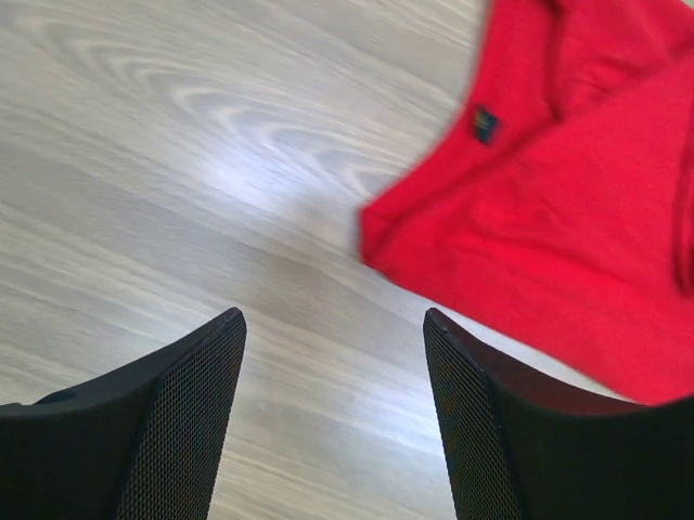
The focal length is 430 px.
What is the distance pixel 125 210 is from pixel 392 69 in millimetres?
158

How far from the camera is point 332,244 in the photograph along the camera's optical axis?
23.2 centimetres

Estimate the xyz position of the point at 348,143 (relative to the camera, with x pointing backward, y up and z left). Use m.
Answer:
(-0.227, 0.065, 0.001)

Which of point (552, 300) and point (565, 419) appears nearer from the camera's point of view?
point (565, 419)

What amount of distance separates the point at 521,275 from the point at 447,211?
0.058 metres

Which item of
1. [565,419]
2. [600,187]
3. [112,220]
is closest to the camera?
[565,419]

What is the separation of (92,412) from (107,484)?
0.013 meters

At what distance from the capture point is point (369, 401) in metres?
0.244

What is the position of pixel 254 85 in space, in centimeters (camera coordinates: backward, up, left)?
(-21.8, 9.3, 4.9)

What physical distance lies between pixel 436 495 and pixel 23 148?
29.6 centimetres

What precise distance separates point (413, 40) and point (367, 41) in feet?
0.083

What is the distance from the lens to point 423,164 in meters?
0.231

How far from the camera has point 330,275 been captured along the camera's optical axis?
0.766 ft

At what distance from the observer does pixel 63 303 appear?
0.715 feet

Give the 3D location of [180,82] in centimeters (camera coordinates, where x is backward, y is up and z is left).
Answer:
(-21.4, 9.3, 8.6)

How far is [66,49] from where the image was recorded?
20.6 centimetres

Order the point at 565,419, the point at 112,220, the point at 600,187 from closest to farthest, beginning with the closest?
1. the point at 565,419
2. the point at 112,220
3. the point at 600,187

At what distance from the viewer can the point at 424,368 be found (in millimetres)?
246

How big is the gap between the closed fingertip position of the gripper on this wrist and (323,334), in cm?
9.0

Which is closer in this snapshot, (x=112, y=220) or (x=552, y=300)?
(x=112, y=220)

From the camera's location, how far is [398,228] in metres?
0.226

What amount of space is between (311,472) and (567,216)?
0.681ft

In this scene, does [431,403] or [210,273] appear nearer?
[210,273]

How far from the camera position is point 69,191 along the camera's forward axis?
0.213 metres

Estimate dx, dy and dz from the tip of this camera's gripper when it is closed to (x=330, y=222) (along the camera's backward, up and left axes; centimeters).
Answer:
(-8.1, 4.2, 0.4)

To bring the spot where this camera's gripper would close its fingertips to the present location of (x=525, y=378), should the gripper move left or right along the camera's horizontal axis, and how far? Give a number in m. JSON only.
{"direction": "right", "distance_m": 0.042}

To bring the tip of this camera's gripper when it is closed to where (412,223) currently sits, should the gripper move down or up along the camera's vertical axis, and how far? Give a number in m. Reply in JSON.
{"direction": "up", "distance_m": 0.041}
